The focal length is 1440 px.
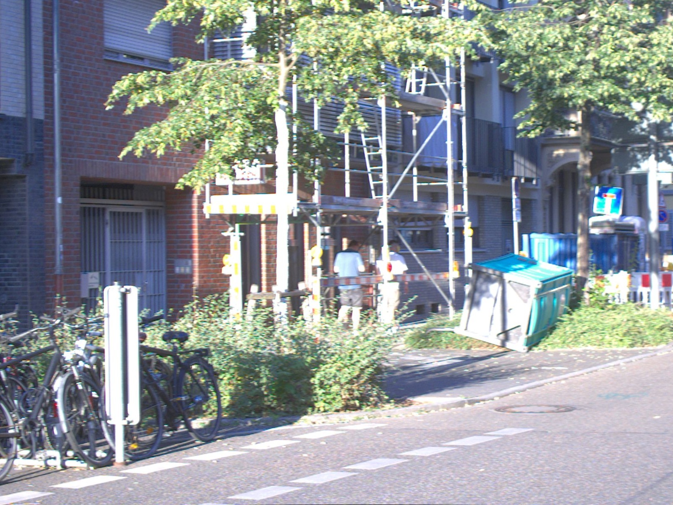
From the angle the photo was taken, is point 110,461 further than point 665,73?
No

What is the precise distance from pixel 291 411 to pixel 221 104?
10.5 ft

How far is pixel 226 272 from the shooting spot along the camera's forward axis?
24.1 m

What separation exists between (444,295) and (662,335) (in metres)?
9.69

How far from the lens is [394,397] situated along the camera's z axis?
14.5 m

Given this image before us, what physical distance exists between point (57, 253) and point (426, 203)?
1328cm

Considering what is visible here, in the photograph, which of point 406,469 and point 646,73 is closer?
point 406,469

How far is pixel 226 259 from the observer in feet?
79.0

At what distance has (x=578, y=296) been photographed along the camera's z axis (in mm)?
23467

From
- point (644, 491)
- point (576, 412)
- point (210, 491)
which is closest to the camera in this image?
point (644, 491)

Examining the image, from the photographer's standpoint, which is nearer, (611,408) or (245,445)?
(245,445)

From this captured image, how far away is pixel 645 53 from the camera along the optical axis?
21729 mm

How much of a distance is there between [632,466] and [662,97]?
13.8 m

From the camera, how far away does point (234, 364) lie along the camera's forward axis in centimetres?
1344

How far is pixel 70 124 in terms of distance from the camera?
66.3 feet

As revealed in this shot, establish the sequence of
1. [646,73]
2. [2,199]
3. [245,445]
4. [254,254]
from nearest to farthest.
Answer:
[245,445]
[2,199]
[646,73]
[254,254]

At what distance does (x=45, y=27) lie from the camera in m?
19.9

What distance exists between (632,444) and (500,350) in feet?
38.4

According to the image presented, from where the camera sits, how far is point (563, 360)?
67.7 ft

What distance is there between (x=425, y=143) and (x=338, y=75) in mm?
14904

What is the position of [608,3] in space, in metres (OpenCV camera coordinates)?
(4.24, -3.86, 22.43)

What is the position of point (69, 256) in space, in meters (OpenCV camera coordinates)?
(-3.73, 0.06, 20.12)

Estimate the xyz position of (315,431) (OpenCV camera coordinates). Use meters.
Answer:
(-0.18, 1.57, 12.71)
